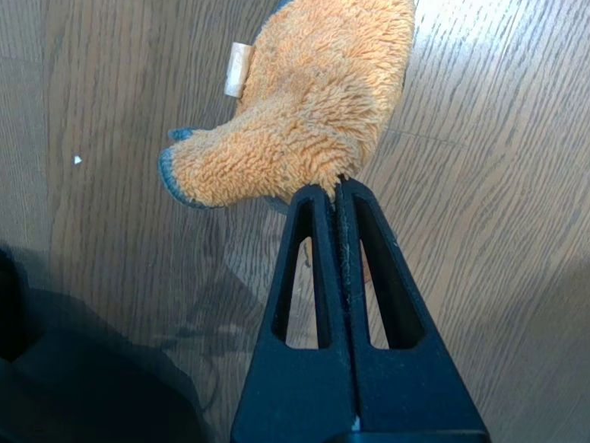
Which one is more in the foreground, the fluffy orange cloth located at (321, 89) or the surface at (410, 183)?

The fluffy orange cloth located at (321, 89).

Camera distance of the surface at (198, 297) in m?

Approximately 0.514m.

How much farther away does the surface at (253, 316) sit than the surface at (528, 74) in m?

Approximately 0.116m.

